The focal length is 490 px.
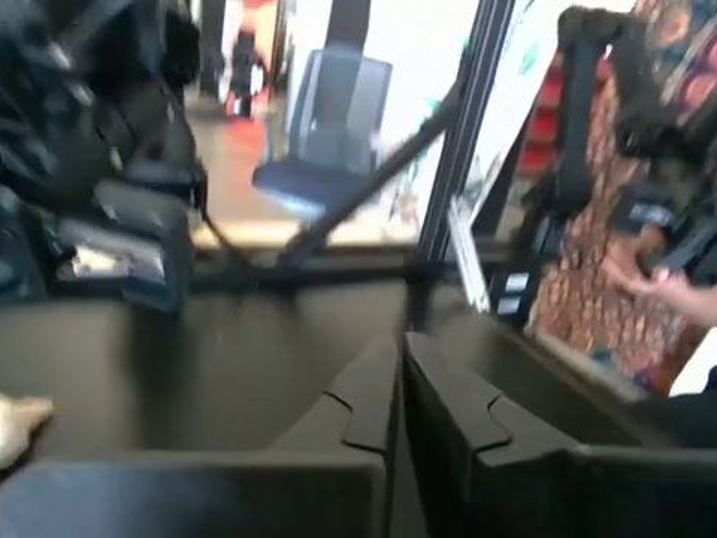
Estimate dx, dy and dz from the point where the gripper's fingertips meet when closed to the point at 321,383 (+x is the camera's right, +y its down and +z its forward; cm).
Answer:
(-4.1, 7.8, 30.5)

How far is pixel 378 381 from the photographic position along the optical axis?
0.254ft

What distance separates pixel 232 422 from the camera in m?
0.35

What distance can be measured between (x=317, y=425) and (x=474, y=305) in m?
0.57

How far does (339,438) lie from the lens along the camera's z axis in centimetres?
6.0

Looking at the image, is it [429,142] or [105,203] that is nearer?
[105,203]

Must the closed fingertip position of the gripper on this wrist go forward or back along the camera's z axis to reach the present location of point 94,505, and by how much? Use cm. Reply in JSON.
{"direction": "back", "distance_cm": 7.4}

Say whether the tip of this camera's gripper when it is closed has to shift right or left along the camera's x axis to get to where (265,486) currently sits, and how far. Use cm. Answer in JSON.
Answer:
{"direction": "left", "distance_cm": 1.7}

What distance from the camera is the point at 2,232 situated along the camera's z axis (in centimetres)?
19.1

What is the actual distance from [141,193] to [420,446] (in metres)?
0.16

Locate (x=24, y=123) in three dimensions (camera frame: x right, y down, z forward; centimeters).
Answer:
(-13.7, -6.0, 19.7)

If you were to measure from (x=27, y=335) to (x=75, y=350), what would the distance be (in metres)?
0.04

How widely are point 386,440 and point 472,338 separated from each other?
19.56 inches

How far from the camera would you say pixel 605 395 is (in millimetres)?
482

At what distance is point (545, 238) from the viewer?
2.579 feet

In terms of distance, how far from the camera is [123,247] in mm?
203

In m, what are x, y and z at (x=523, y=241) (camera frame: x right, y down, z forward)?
(0.282, -0.047, 0.828)

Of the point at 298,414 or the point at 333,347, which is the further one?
the point at 333,347

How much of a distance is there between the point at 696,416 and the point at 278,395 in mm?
415

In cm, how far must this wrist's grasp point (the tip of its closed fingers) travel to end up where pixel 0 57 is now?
18.6

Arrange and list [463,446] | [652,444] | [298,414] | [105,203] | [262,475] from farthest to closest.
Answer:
[652,444] > [298,414] > [105,203] > [463,446] > [262,475]

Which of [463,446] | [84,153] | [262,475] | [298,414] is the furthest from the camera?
[298,414]

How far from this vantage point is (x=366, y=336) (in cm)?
49.9

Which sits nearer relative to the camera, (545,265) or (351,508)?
(351,508)

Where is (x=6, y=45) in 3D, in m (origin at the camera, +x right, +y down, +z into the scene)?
(-0.130, -0.083, 0.178)

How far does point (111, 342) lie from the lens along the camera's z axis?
41.0cm
